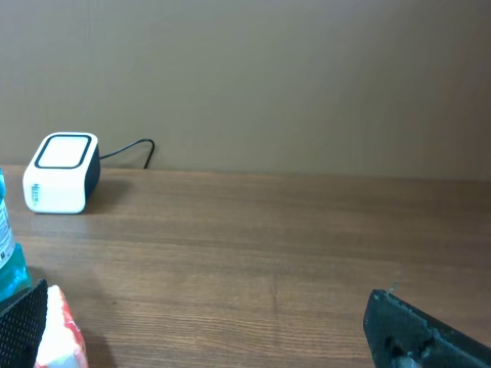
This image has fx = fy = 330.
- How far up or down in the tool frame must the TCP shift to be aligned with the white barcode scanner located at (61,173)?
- 11.2 centimeters down.
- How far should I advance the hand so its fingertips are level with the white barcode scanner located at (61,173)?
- 36.2 centimeters forward.
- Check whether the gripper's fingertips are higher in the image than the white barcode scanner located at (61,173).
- No.
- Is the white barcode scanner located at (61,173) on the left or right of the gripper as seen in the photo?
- left
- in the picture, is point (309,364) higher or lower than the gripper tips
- Lower.
